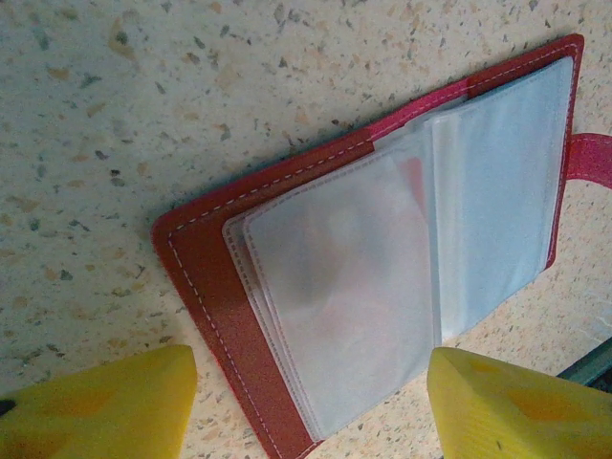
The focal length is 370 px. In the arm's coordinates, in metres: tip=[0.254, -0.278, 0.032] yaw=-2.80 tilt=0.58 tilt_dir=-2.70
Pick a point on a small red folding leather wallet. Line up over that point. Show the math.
Small red folding leather wallet: pixel (321, 272)
Spot straight below the gripper: (286, 337)
Error right in the picture ≈ 0.011 m
Error up in the picture ≈ 0.018 m
Picture right, in the arm's axes = (cos(yaw), sin(yaw)) = (cos(-2.80), sin(-2.80)) = (-0.942, -0.335)
Picture up, in the arm's axes = (-sin(yaw), cos(yaw)) = (0.335, -0.942)
Move = error right × picture right + error up × picture up = 0.011 × (-0.942, -0.335) + 0.018 × (0.335, -0.942) = (-0.004, -0.021) m
Target = tip + move = (0.254, -0.278) + (-0.004, -0.021) = (0.250, -0.299) m
Length of the move = √((-0.004)² + (-0.021)²) = 0.021 m
Lined up already (within 0.02 m)? 0.021 ≥ 0.02, so no
